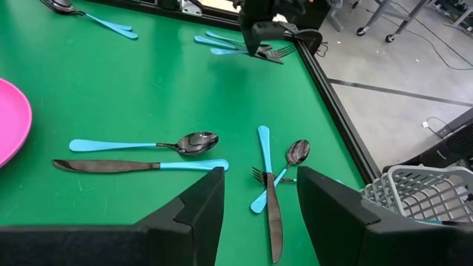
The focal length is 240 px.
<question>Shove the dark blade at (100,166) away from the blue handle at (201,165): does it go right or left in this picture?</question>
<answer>left</answer>
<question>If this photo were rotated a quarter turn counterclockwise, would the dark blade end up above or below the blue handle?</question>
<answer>below</answer>
